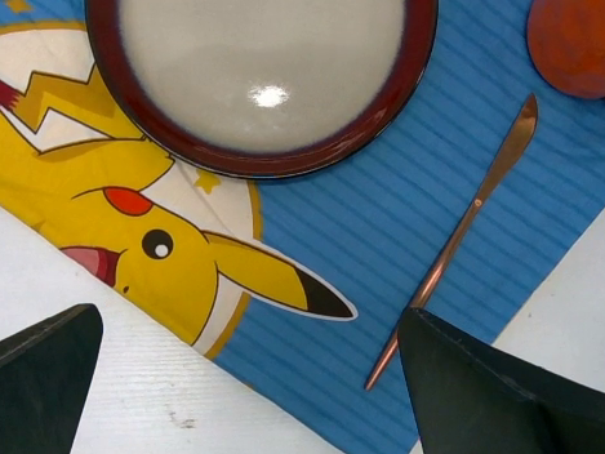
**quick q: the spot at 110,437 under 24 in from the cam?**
Yes

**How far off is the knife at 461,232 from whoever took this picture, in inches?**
13 in

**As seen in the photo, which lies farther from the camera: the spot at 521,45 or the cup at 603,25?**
The spot at 521,45

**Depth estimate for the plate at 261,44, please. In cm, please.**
31 cm

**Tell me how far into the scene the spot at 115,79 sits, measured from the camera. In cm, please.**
29 cm

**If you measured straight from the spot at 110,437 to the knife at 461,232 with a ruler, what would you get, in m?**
0.26 m

